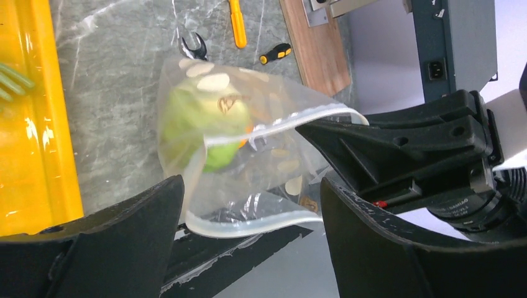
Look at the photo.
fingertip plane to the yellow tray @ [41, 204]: 4.1 cm.
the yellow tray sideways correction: Left: 21.2 cm.
